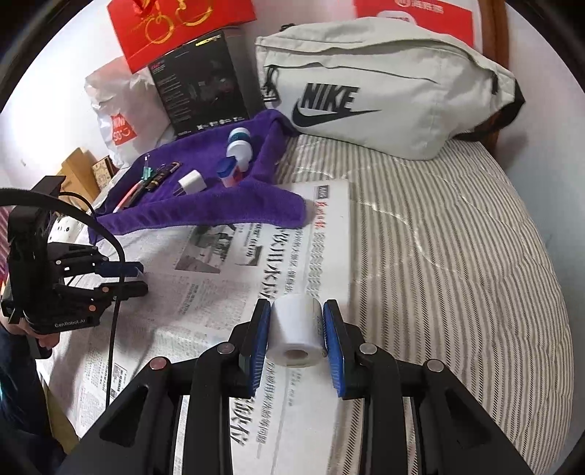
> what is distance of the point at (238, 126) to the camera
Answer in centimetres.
Roughly 34.6 centimetres from the viewpoint.
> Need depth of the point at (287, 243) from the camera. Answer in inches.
8.0 inches or so.
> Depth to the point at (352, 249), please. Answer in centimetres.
19.0 centimetres.
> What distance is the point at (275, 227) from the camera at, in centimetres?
Estimated at 22.0 centimetres.
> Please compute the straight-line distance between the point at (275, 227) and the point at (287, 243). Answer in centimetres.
Somewhere around 2.6 centimetres.
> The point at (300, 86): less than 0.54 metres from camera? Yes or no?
Yes
